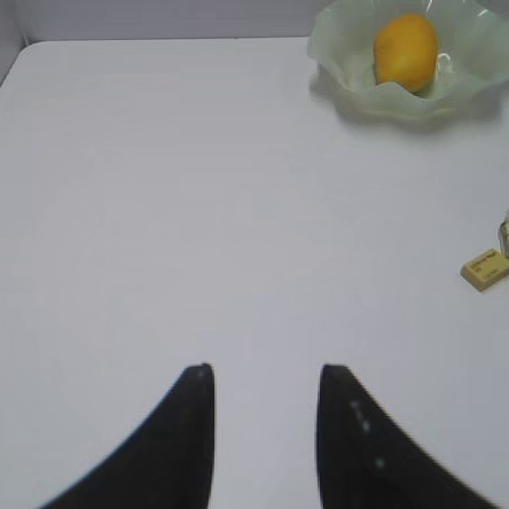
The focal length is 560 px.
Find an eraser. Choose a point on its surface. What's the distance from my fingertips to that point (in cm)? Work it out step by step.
Where the fingertips would meet: pixel (262, 404), depth ≈ 12.0 cm
Eraser: pixel (487, 268), depth ≈ 42.6 cm
Ahead = object depth − fingertip depth = 42.6 − 12.0 = 30.6 cm
Right of the fingertips ≈ 17.5 cm
Down from the fingertips ≈ -2.2 cm
Total distance = √(ahead² + right² + down²) = √(30.6² + 17.5² + (-2.2)²) = 35.3 cm
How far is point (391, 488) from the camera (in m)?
0.074
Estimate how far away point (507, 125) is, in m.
0.557
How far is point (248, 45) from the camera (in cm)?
67.8
